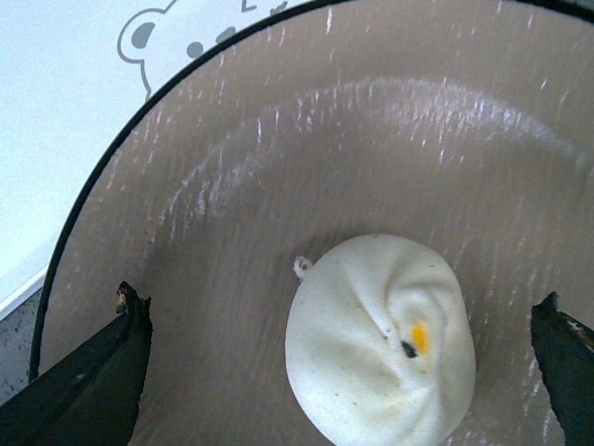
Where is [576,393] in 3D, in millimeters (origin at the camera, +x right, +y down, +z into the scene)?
(51, 31, 84)

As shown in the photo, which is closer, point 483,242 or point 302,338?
point 302,338

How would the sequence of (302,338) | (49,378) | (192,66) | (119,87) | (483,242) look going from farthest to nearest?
(119,87) → (192,66) → (483,242) → (302,338) → (49,378)

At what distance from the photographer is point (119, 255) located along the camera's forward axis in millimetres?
161

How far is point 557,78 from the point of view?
132 millimetres

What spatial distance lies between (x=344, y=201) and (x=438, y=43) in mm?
59

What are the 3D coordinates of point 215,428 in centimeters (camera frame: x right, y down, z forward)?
(-2.7, 6.7, 15.0)

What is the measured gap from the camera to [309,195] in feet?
0.542

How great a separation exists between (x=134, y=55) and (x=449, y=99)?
0.595ft

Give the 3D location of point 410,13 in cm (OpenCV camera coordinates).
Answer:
(3.6, -6.7, 14.6)

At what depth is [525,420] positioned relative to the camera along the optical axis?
4.96 inches

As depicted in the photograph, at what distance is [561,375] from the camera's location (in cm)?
8.8

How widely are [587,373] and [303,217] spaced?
0.101 m

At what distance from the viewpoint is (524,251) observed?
0.452ft

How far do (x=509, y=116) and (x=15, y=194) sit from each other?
0.798 ft

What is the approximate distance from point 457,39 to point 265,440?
5.53 inches

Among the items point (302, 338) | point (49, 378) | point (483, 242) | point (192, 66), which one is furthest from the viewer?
point (192, 66)

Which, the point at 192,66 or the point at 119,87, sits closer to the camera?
the point at 192,66

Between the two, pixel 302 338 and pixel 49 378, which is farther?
pixel 302 338

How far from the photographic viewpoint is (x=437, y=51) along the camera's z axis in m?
0.147

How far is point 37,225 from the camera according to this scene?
23.6cm

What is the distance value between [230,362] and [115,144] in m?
0.088

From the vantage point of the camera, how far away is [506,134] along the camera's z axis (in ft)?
0.467
